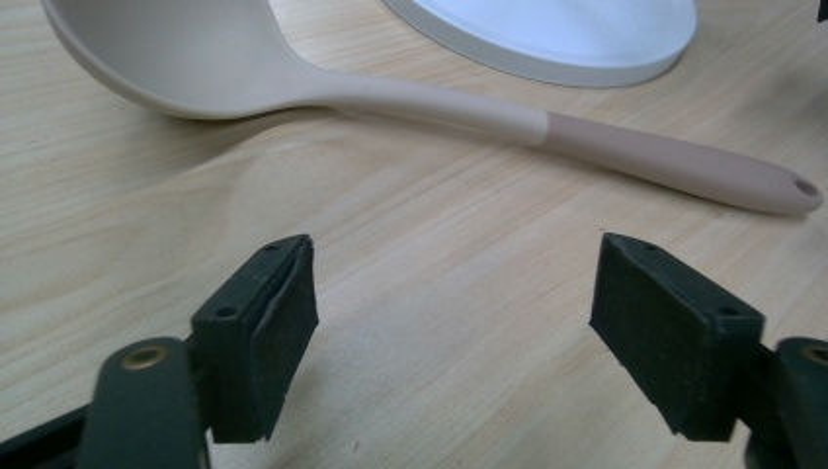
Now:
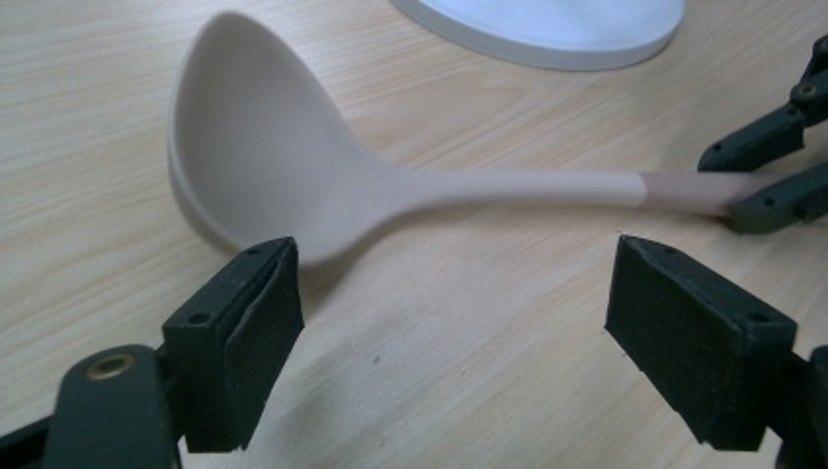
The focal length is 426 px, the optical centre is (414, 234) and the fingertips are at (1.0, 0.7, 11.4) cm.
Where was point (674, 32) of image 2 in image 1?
[686, 48]
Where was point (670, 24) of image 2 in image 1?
[683, 39]
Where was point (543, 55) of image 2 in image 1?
[545, 68]
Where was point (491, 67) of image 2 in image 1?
[492, 80]
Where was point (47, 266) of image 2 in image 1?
out of view
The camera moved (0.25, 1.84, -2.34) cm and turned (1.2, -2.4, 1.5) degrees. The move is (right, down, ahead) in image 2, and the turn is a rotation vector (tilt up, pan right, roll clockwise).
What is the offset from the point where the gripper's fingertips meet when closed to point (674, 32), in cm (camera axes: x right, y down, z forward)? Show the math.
In image 1: (686, 48)
Lens distortion: small
Corrected for the turn = (686, 48) rotated by (-1.2, 2.4, -1.5) degrees = (704, 46)
Parallax in x = 704 - 674 = 30 px
Pixels from centre = 704 - 414 = 290 px
Depth = (focal length × move right - pixels from centre × move ahead) / parallax = (426 × 0.25 - 290 × (-2.34)) / 30 = (106.5 - (-678.6)) / 30 = 785.1 / 30 = 26.2 cm
Right of the camera ≈ 16.2 cm
Down from the camera ≈ -12.6 cm
Offset = (right, down, depth) - fingertips = (16.2, -12.6, 26.2) - (1.0, 0.7, 11.4) = (15.2, -13.3, 14.8) cm
Between the fingers? no
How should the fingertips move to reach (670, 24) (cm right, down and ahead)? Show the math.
In image 1: (683, 39)
Lens distortion: small
Corrected for the turn = (683, 39) rotated by (-1.2, 2.4, -1.5) degrees = (701, 37)
Parallax in x = 701 - 670 = 31 px
Pixels from centre = 701 - 414 = 287 px
Depth = (focal length × move right - pixels from centre × move ahead) / parallax = (426 × 0.25 - 287 × (-2.34)) / 31 = (106.5 - (-671.58)) / 31 = 778.08 / 31 = 25.1 cm
Right of the camera ≈ 15.3 cm
Down from the camera ≈ -12.6 cm
Offset = (right, down, depth) - fingertips = (15.3, -12.6, 25.1) - (1.0, 0.7, 11.4) = (14.3, -13.3, 13.7) cm
Between the fingers? no
